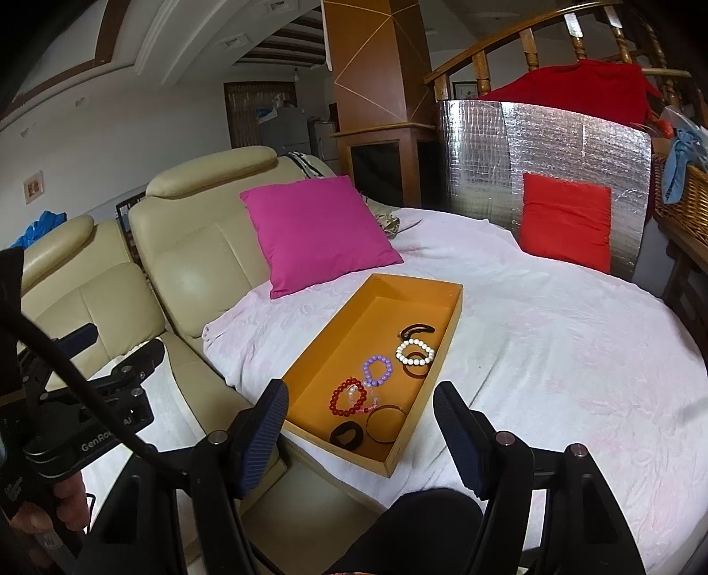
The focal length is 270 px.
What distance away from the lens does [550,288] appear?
58.1 cm

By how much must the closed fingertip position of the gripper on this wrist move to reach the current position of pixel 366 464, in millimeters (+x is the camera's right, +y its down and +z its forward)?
(9, 149, 161)

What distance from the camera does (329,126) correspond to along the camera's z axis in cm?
434.3

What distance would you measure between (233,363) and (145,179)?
4.116m

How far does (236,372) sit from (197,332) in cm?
26.4

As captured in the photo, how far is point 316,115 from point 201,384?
19.379ft

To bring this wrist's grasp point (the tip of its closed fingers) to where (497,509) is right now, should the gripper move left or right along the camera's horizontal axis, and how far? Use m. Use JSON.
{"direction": "right", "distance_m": 0.036}

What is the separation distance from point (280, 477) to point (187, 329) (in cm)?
50.0

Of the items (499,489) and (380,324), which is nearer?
(499,489)

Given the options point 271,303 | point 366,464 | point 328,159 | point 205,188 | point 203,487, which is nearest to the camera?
point 203,487

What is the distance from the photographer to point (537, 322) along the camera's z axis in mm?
475

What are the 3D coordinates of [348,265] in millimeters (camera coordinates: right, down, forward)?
(-28, -124, 752)

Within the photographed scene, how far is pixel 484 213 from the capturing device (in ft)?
3.759

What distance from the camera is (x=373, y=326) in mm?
535

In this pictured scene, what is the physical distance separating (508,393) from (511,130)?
1099mm

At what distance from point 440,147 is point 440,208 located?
31.6 centimetres

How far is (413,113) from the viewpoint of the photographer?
3.085 feet

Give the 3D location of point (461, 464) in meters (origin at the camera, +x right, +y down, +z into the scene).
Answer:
(0.039, 0.059, 0.086)

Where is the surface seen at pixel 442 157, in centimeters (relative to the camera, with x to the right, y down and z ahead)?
(40.5, -73.5, 111.4)

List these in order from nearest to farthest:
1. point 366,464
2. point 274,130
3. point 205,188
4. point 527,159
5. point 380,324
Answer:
point 366,464 → point 380,324 → point 205,188 → point 527,159 → point 274,130

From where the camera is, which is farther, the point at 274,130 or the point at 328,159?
the point at 328,159

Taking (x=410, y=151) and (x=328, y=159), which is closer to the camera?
(x=410, y=151)

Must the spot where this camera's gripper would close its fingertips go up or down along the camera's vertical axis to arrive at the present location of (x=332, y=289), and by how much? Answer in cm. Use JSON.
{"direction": "up", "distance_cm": 9.0}

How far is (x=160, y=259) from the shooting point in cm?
65.2

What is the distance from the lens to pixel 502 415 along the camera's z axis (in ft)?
1.076

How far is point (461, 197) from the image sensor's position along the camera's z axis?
46.17 inches

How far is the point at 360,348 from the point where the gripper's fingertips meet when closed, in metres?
0.364
